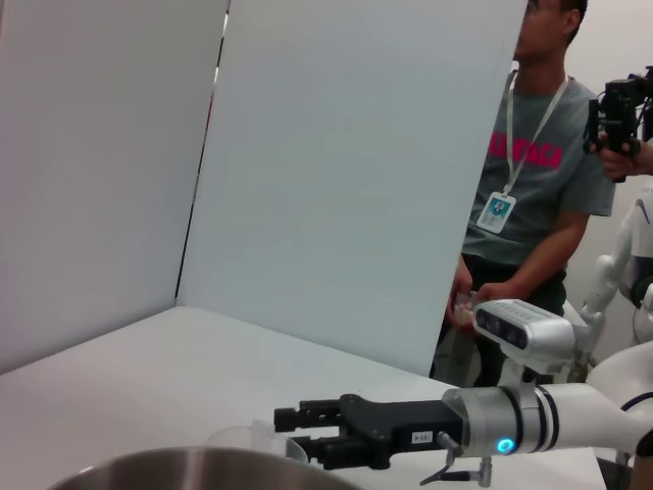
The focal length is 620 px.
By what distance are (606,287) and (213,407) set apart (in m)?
1.92

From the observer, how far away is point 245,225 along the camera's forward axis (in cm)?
90.4

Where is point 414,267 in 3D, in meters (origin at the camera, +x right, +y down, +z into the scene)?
(0.130, 0.028, 0.852)

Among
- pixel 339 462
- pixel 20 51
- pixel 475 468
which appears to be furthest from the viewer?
pixel 475 468

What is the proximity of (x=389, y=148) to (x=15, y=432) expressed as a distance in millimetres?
552

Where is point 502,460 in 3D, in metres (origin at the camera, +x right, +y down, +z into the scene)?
(0.191, 0.223, 0.655)

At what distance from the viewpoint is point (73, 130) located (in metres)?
0.63

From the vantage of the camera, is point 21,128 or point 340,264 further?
point 340,264

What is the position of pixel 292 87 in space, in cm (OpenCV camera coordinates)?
(-3.8, -22.2, 86.3)

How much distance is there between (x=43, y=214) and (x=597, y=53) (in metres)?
2.01

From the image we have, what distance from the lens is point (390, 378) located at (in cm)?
82.1

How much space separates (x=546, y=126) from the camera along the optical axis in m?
1.34

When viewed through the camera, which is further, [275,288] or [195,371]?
[275,288]

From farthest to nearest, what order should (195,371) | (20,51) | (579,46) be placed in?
1. (579,46)
2. (195,371)
3. (20,51)

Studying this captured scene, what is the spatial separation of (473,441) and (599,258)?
6.562 ft

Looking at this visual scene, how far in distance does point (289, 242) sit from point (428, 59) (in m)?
0.31

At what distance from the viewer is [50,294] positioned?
26.04 inches

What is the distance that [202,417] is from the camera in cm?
61.2

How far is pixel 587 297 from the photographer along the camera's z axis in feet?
7.56

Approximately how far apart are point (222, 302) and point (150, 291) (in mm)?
114

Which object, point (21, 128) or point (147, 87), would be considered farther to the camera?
point (147, 87)

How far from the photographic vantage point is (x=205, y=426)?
595 millimetres

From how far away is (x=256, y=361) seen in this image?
30.74 inches
